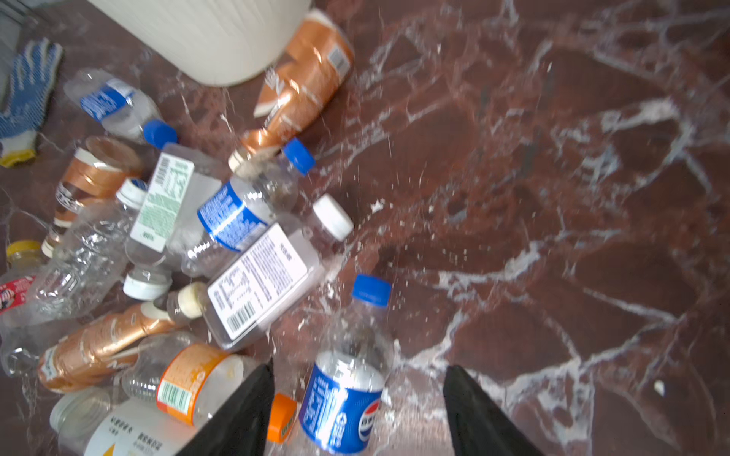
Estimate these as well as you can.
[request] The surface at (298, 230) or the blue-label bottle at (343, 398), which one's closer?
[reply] The blue-label bottle at (343, 398), by the look of it.
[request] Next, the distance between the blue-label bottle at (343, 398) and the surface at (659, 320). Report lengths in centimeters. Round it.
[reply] Around 23 centimeters, point to point.
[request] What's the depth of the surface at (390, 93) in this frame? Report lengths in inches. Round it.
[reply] Close to 11 inches.
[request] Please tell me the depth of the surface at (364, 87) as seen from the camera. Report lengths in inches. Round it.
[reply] I'd estimate 11 inches.
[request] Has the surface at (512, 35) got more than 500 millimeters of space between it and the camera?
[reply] no
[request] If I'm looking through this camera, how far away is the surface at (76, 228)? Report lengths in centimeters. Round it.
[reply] 28 centimeters or so.
